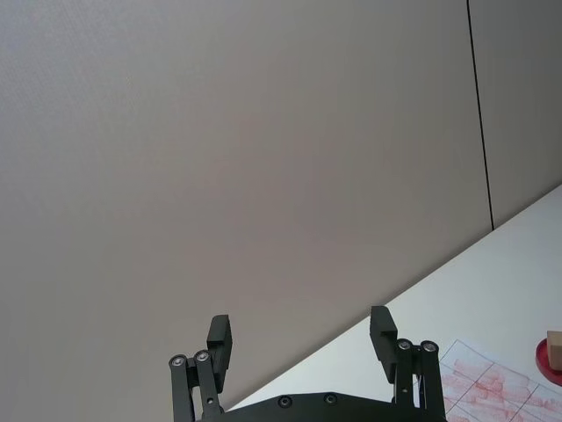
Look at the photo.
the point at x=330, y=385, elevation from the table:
0 in.
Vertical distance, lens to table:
12 in.
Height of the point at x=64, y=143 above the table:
11 in.
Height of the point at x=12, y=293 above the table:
7 in.
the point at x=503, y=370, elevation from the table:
0 in.
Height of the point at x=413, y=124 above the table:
8 in.
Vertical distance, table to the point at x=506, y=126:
6 in.
